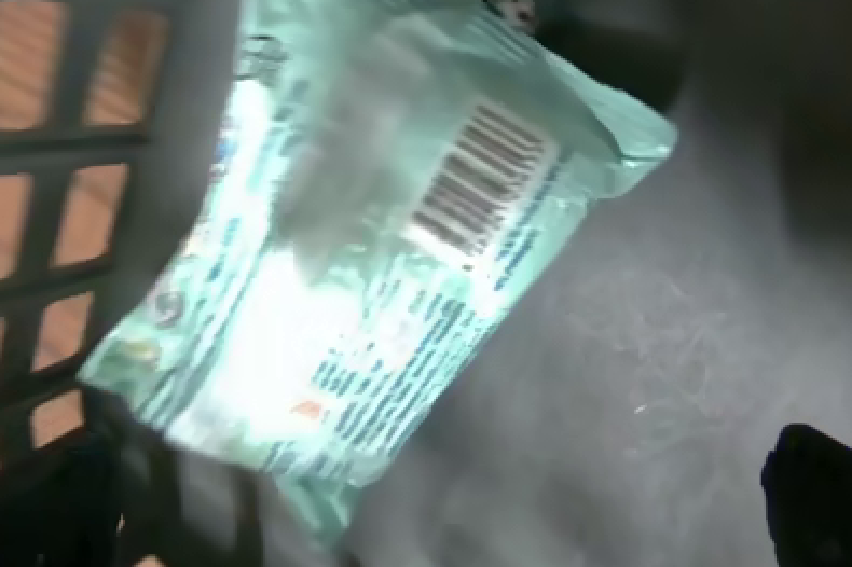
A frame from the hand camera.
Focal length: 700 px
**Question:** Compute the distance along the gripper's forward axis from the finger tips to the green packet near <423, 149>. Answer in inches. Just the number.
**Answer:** 1.6

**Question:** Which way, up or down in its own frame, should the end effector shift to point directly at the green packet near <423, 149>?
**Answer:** up

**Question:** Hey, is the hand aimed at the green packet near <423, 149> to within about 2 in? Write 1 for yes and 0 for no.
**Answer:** 1

